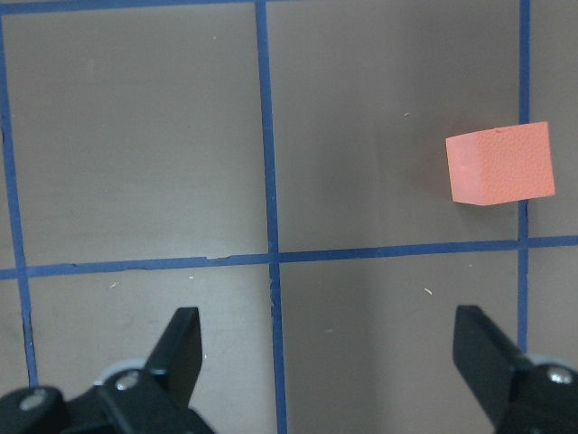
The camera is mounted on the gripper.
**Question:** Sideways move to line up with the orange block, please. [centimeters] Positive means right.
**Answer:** 14.7

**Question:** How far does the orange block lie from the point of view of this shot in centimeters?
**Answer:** 33.8

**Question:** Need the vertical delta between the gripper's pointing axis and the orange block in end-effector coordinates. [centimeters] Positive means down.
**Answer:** -4.1

